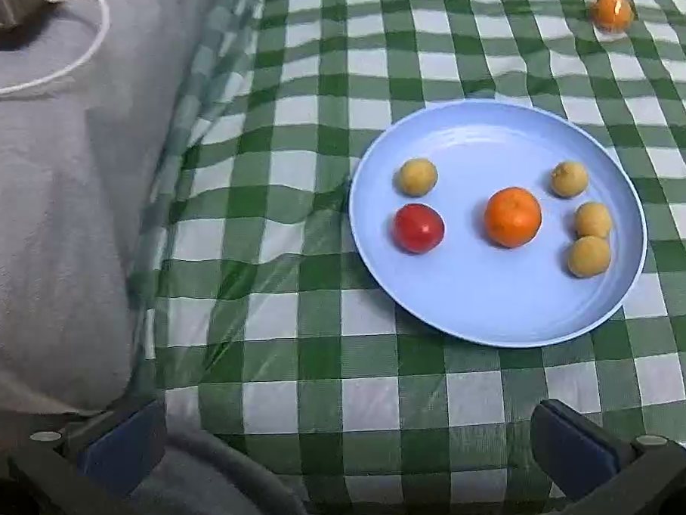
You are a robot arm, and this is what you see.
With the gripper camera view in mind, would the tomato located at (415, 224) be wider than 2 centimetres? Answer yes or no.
Yes.
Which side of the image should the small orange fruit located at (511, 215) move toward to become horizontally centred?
Left.
